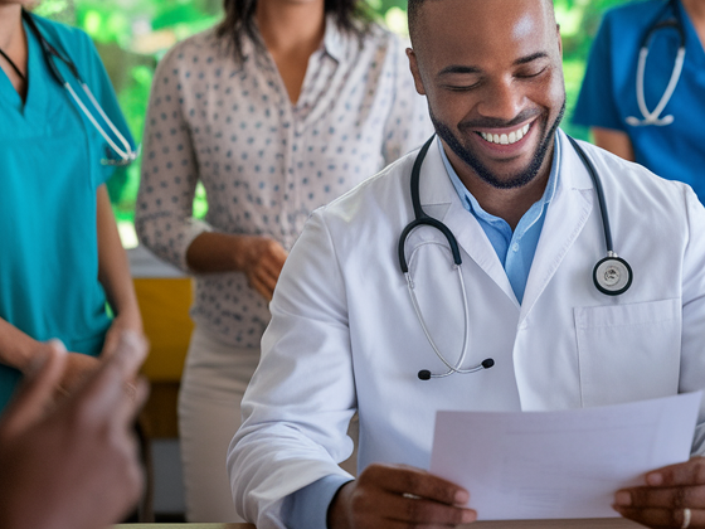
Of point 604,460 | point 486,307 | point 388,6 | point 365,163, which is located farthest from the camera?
point 388,6

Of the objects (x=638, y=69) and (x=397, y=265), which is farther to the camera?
(x=638, y=69)

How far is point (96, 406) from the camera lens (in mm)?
1034

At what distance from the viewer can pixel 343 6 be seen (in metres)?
2.80

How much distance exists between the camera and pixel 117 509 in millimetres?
1023

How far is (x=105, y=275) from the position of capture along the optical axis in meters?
2.77

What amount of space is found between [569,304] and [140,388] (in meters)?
0.74

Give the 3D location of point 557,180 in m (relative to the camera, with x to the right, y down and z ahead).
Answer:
(0.31, -0.13, 1.91)

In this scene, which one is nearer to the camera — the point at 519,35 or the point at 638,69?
the point at 519,35

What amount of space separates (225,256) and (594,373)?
1.00 m

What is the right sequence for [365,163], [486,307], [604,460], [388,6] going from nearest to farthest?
[604,460]
[486,307]
[365,163]
[388,6]

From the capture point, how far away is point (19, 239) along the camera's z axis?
98.4 inches

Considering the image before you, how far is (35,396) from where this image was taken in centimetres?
104

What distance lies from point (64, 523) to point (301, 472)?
640mm

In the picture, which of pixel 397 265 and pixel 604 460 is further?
pixel 397 265

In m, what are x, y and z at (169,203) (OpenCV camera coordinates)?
(-0.39, -0.13, 2.78)

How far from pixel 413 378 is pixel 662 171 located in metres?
1.33

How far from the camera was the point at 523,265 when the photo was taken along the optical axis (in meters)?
1.90

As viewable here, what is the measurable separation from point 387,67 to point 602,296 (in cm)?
105

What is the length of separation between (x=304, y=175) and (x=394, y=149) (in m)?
0.21

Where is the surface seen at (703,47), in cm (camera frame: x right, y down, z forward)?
(85, -52, 294)

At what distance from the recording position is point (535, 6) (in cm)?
189

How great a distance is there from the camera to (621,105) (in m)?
3.00
